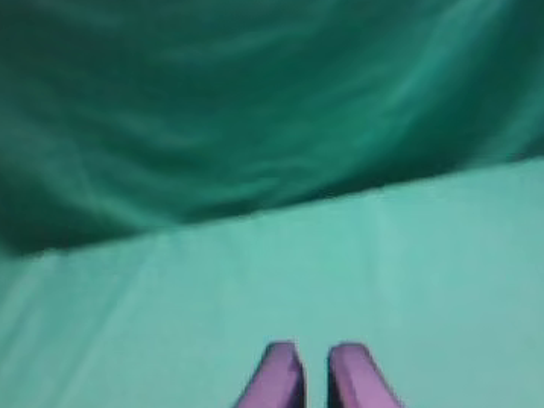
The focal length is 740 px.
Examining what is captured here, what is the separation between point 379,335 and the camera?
0.50 meters

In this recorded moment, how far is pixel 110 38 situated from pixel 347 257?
31.8 centimetres

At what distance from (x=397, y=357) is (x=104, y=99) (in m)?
0.43

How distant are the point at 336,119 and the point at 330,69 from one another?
5.1 centimetres

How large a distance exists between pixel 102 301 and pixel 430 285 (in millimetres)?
300

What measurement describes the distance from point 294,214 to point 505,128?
0.720 feet

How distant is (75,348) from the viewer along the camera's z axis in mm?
610

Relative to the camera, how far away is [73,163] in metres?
0.80

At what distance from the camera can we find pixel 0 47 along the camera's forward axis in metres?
0.75

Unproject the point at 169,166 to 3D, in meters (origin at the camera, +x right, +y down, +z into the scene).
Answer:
(-0.107, -0.040, 0.785)

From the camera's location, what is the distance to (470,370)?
1.442 feet

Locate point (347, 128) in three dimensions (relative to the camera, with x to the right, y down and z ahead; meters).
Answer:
(0.074, -0.075, 0.728)

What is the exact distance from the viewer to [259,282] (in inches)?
24.46

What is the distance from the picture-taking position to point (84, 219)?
2.713 feet

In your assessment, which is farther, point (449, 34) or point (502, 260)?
point (449, 34)

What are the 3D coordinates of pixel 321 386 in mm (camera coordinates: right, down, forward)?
(31, 114, 470)

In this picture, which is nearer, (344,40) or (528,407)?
(528,407)

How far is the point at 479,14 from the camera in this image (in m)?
0.66

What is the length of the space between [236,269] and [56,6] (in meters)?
0.31

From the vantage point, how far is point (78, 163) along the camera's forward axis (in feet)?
2.62

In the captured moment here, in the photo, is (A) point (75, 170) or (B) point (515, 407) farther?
(A) point (75, 170)

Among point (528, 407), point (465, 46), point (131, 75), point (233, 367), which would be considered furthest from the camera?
point (131, 75)

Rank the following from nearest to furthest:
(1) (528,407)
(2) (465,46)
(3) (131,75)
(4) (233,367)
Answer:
(1) (528,407) < (4) (233,367) < (2) (465,46) < (3) (131,75)
